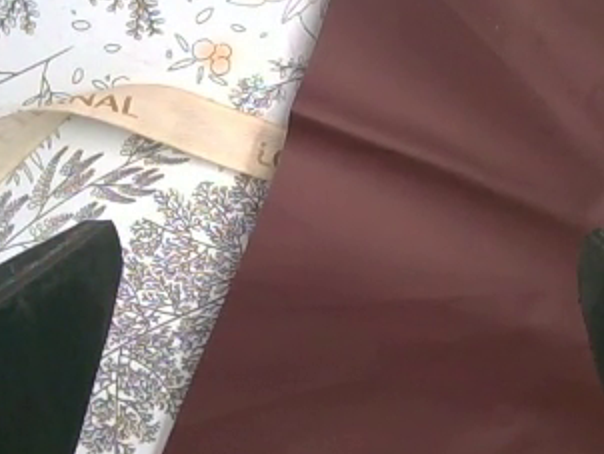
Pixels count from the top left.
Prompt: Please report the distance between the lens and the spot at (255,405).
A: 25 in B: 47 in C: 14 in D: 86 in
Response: C

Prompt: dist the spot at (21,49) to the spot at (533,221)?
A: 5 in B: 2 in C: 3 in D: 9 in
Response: D

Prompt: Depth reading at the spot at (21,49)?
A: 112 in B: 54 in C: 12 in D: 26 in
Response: C

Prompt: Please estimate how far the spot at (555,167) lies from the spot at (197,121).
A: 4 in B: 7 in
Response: B

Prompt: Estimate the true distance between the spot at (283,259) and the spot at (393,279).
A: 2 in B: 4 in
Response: A

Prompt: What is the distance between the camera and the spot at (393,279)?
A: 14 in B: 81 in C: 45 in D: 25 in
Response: A

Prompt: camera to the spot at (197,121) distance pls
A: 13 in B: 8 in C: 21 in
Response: A

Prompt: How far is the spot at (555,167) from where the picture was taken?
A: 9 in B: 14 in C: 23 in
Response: B

